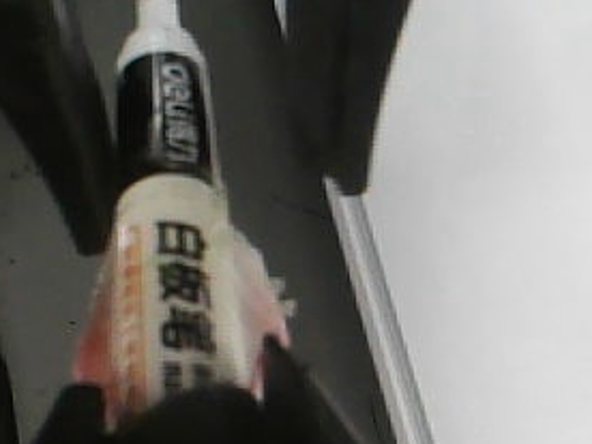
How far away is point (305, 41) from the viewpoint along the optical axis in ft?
0.513

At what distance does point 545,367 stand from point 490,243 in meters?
0.051

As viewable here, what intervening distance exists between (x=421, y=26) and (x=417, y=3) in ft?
0.035

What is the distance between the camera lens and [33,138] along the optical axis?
0.483 feet

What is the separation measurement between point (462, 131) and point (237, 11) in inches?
33.93

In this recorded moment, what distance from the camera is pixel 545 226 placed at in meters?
0.403

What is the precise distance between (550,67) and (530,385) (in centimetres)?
11.7

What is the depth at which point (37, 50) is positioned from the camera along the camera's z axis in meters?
0.137

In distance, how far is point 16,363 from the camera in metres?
1.092

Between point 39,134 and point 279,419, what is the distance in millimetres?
65

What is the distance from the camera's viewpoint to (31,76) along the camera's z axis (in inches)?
5.49

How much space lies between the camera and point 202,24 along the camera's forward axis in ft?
4.082

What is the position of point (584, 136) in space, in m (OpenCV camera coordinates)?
(0.102, -0.031, 0.392)

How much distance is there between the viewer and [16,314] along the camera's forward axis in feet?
3.640

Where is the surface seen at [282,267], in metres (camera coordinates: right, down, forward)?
(-0.016, 0.050, 1.176)

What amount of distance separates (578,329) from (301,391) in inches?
12.04

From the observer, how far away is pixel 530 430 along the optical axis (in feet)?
1.335

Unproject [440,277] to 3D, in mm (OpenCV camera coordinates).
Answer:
(58, 22, 439)
